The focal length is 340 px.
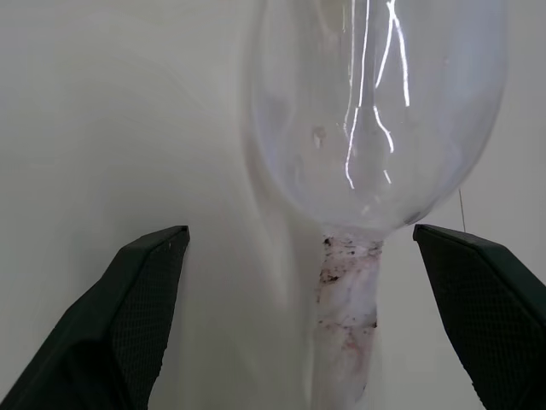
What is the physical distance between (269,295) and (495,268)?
81 mm

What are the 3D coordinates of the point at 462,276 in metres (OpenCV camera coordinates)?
(0.046, 0.016, 0.077)

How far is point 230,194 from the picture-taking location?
0.12m

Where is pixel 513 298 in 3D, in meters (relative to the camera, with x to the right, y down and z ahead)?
(0.047, 0.017, 0.062)

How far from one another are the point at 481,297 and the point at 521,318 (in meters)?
0.01

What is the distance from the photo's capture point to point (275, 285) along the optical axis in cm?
13.3

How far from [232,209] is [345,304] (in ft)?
0.17

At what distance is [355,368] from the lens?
100 millimetres

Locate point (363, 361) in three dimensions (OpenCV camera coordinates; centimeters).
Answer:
(3.0, 4.8, 10.2)

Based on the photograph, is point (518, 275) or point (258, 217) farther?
point (258, 217)

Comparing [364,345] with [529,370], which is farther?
[364,345]

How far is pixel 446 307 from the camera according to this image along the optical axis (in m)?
0.09

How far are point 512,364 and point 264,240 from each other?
85 millimetres

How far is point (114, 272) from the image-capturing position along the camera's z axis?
0.07 meters

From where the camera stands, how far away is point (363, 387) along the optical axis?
103 mm

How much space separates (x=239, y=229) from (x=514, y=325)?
0.09 metres

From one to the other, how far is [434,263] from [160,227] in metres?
0.08

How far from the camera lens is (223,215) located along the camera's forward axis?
124mm

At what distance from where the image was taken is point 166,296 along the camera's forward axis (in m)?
0.08

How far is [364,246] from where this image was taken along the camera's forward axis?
0.343ft

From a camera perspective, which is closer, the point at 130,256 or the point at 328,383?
the point at 130,256
